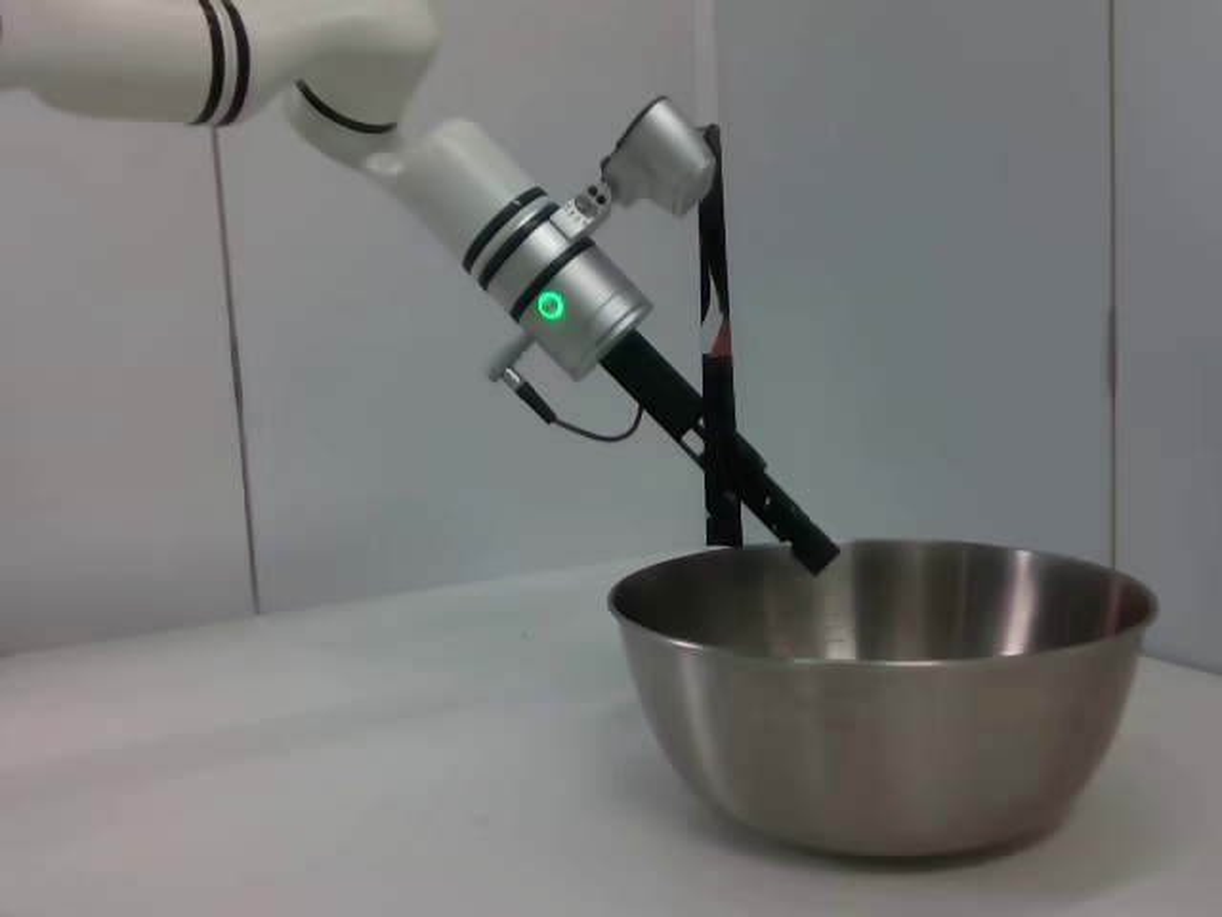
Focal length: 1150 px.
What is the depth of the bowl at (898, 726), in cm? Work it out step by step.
Physical size ≈ 18.1 cm
Opposite edges: (642, 700), (1125, 700)
Size in the image = 1125 - 642 = 483 px
Distance from the camera = focal length · physical size / size in the image = 1150 · 18.1 / 483 = 43.1 cm
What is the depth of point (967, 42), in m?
0.748
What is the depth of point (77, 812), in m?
0.518
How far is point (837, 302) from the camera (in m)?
0.901
